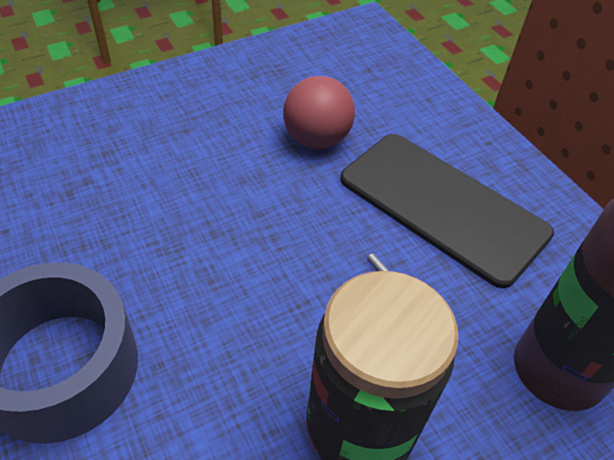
Say how far the phone at (449, 209) is from the ball at (319, 112). [millimeters] A rough figure will do.
126

The ball at (319, 112) — depth, in millimeters? A rough figure will do.
488

Compute the depth of the jar at (378, 367) in camera coordinates. [millimeters] A rough figure will do.
272

Tell me how far into the scene the spot at pixel (111, 125) sits, measured from the camera. [millimeters] A rough figure will do.
540

Is the spot at pixel (459, 357) at less than 680 mm from the camera? (Y/N)
Y

Looking at this photo, is the spot at pixel (185, 101) or the phone at (449, 209) farther from where the picture was taken?
spot at pixel (185, 101)

Tell me how far into the scene the spot at pixel (301, 350) sits, measured from the camera. [millimeters] A rough figure will do.
411

